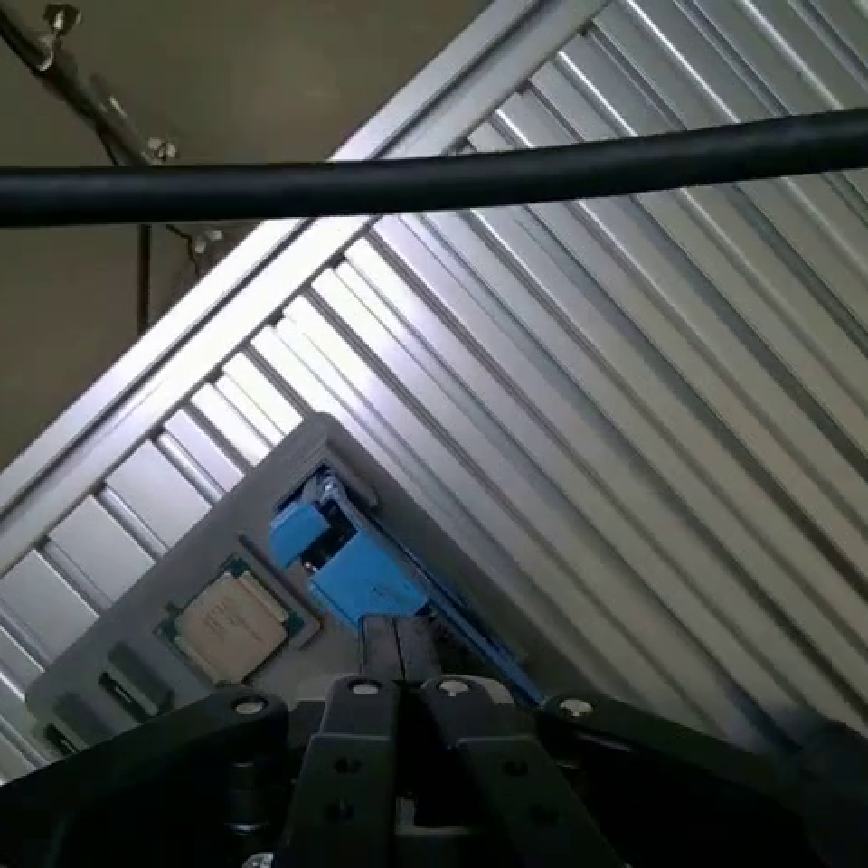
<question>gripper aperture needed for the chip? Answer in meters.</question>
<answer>0.048 metres</answer>
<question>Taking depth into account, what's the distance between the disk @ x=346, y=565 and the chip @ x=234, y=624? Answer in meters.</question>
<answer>0.161 metres</answer>
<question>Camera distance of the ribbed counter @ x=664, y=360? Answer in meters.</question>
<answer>0.343 metres</answer>
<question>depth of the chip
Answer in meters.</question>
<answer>0.327 metres</answer>
